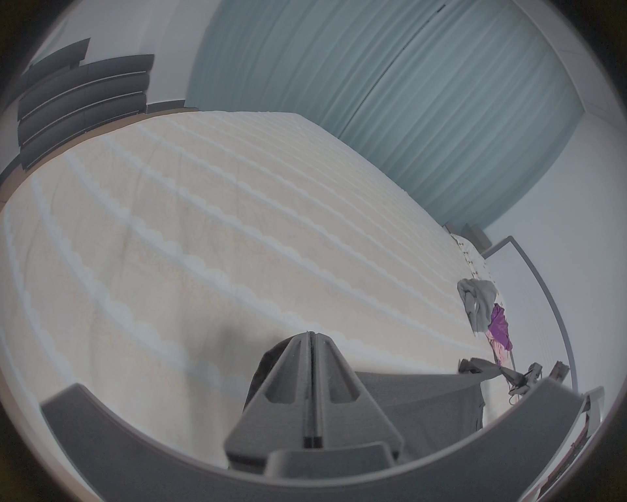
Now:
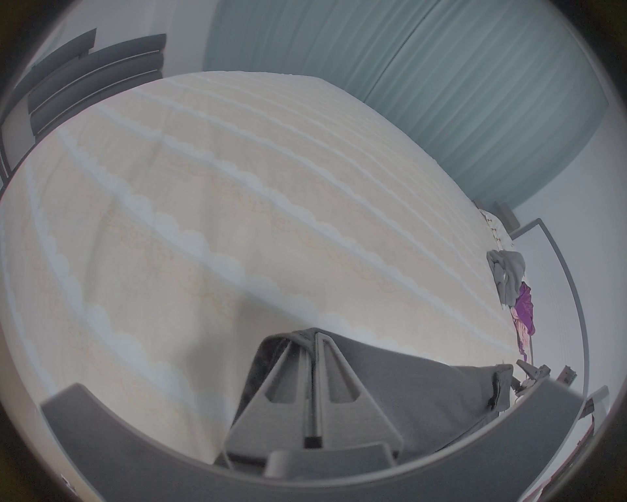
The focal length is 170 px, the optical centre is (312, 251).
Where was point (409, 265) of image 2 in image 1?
[370, 333]
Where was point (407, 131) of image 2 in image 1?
[380, 164]
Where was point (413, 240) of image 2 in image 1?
[376, 303]
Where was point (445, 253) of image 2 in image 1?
[410, 304]
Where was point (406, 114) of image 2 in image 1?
[379, 147]
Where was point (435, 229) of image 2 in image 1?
[401, 282]
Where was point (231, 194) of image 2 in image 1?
[200, 295]
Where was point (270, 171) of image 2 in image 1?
[236, 260]
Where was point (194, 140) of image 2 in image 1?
[161, 222]
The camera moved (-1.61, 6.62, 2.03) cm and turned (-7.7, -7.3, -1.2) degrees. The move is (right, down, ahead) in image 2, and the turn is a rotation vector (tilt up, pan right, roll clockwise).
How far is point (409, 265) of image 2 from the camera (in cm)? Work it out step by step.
In image 1: (370, 333)
Lens distortion: too large to triangulate
Estimated depth ≈ 18.9 cm
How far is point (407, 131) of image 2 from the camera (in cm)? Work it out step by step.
In image 1: (380, 164)
Lens distortion: too large to triangulate
Estimated depth ≈ 104.1 cm
